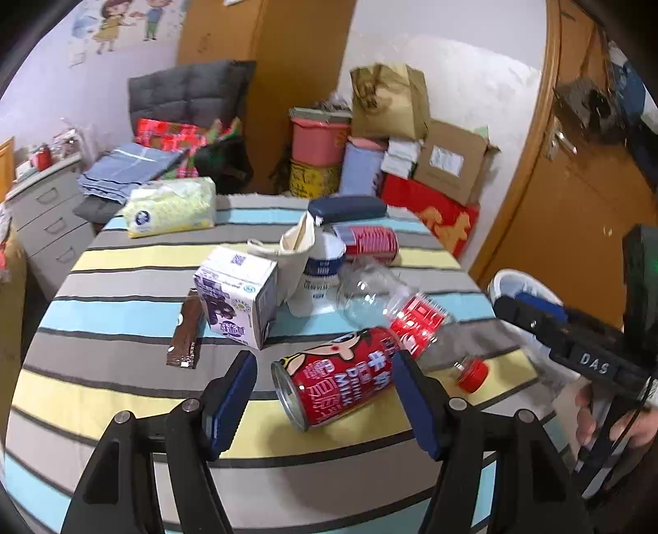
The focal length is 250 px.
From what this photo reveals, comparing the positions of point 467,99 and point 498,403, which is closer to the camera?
point 498,403

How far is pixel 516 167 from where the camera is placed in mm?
700

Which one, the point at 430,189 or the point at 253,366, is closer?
the point at 253,366

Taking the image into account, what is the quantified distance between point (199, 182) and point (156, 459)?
342 millimetres

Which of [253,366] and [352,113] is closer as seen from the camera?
[253,366]

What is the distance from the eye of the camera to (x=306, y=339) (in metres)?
0.213

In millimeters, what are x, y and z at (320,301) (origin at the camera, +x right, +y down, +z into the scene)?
(-6, 13, 239)

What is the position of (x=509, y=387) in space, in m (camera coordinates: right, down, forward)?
(0.192, 0.104, 0.198)

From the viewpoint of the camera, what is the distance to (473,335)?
249 millimetres

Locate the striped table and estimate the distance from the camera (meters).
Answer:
[123,263], 0.238 meters

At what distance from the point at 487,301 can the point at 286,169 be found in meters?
1.021

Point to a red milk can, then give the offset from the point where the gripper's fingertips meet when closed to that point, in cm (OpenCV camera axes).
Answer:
(335, 380), offset (0.6, 1.8, 0.8)

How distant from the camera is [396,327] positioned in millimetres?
181

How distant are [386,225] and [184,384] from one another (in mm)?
376

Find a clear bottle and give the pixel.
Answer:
(383, 298)

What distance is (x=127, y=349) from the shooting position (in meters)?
0.163

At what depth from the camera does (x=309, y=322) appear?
229 millimetres

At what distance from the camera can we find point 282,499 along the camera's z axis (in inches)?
4.44

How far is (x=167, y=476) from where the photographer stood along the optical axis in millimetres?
103

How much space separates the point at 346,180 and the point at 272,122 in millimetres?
408
